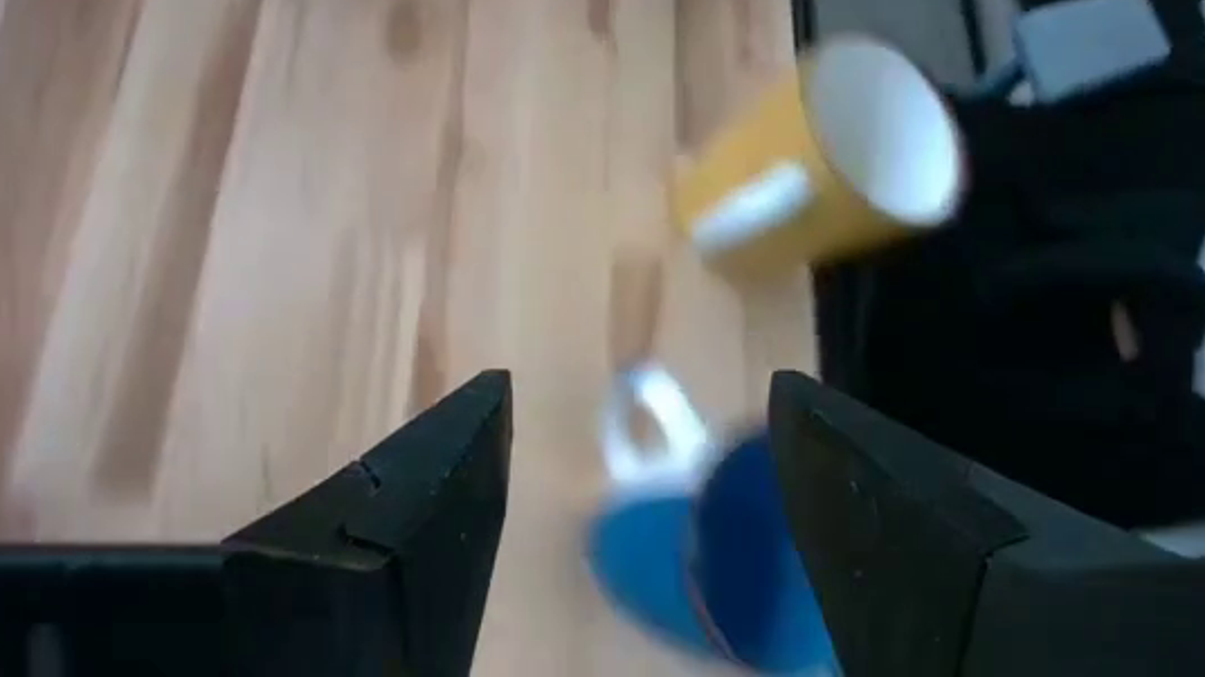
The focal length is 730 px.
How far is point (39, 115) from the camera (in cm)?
27.0
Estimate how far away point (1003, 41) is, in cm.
225.8
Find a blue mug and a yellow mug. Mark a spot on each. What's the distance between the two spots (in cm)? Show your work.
Blue mug: at (698, 567), depth ≈ 22.6 cm
Yellow mug: at (828, 174), depth ≈ 29.1 cm
Gap across the image ≈ 14.6 cm
Depth gap = 29.1 - 22.6 = 6.5 cm
Distance = sqrt(gap across the image^2 + depth gap^2) = sqrt(14.6^2 + 6.5^2) = 16.0 cm
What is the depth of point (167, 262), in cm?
27.6
